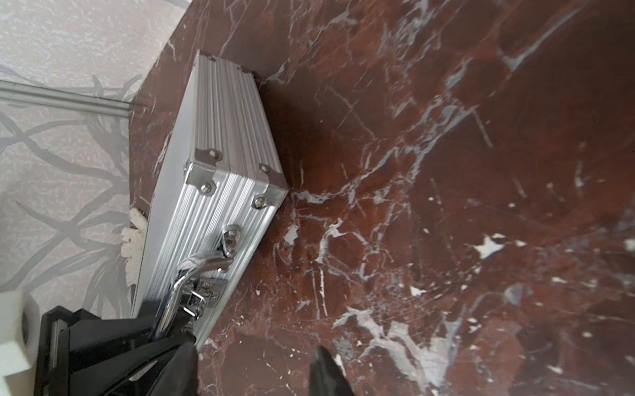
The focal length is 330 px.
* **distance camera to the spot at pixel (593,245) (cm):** 17.6
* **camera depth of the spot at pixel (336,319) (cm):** 27.6
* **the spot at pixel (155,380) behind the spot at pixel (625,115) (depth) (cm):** 6.8
